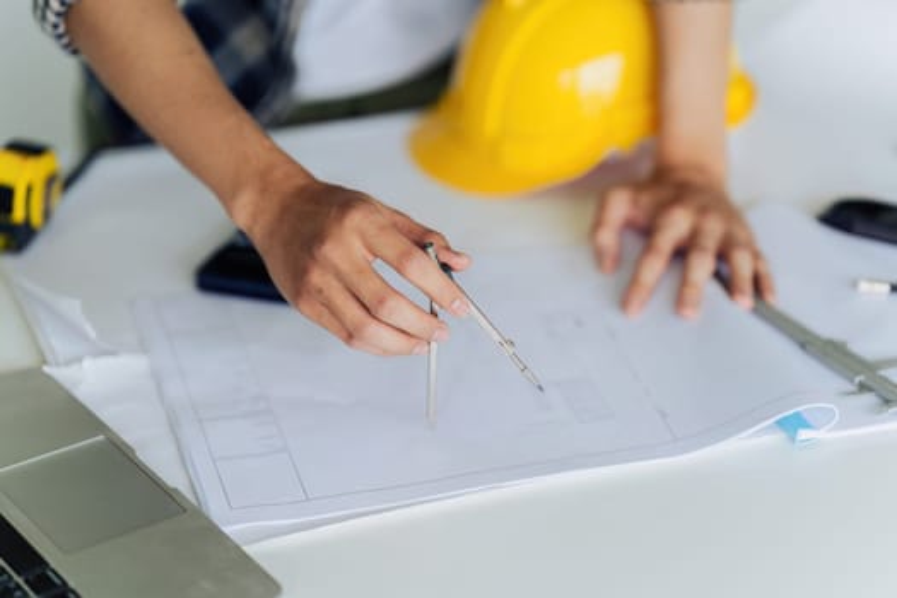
The span of the blueprint at pixel 489,422 along its longest direction is 1.5 feet.
